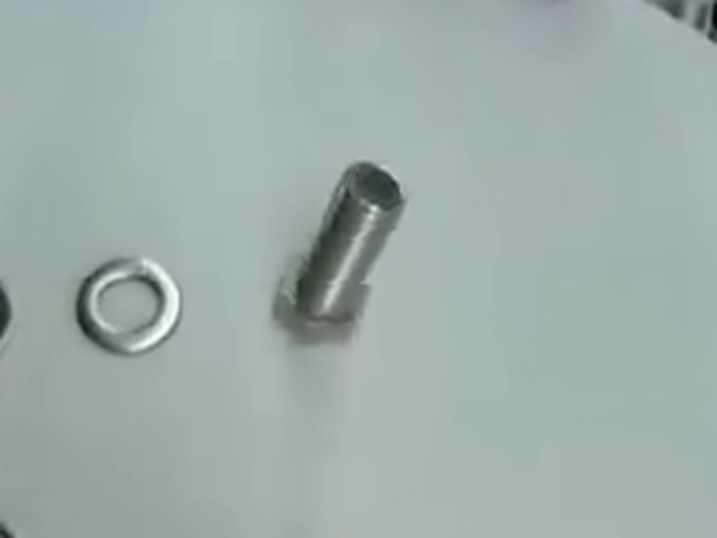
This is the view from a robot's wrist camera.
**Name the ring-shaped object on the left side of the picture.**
It is a metal washer.

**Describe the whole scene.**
A silvery metal bolt stands on its head on a plain, pale surface, with a metal washer lying flat to its left. Parts of other dark objects are just visible at the left edge, and something blurry shows in the top right corner.

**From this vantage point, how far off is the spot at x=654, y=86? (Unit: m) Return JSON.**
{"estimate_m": 0.431}

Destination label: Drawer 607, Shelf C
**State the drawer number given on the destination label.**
The drawer number is 607.

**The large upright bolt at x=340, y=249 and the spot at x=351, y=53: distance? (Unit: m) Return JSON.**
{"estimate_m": 0.175}

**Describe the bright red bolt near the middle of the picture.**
The bolt is not red; it is silvery grey metal, standing with its threaded end pointing up.

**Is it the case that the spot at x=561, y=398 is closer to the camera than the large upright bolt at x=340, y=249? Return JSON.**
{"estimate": false}

